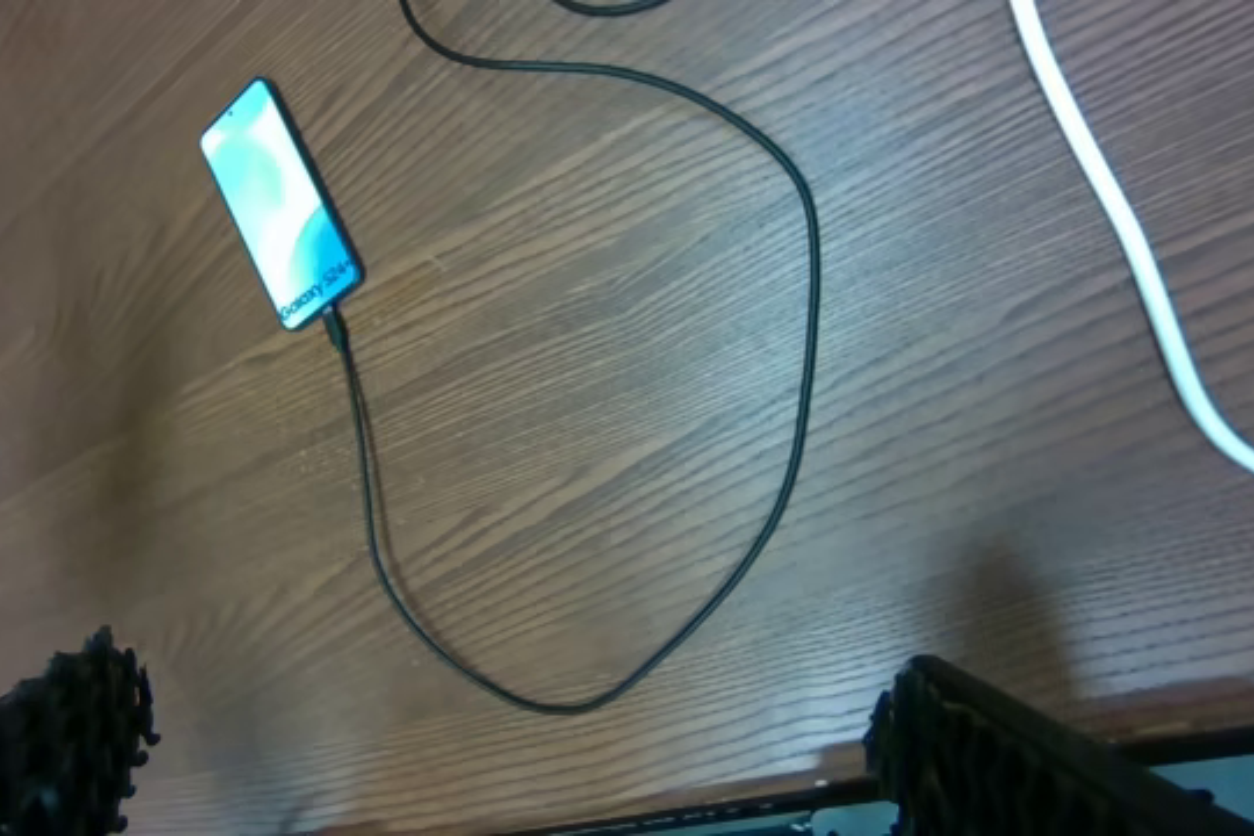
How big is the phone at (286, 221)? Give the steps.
Physical size ≈ 15.6 cm
Edges: (231, 106), (328, 307)
Size in pixels = √((328 - 231)² + (307 - 106)²) = 223 px
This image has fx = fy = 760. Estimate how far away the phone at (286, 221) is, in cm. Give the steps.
Depth = focal length × physical size / size in pixels = 760 × 15.6 / 223 = 53.2 cm
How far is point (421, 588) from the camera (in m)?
0.497
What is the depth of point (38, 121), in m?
0.613
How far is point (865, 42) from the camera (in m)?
0.348
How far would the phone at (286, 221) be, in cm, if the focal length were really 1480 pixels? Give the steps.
Depth = focal length × physical size / size in pixels = 1480 × 15.6 / 223 = 103.5 cm
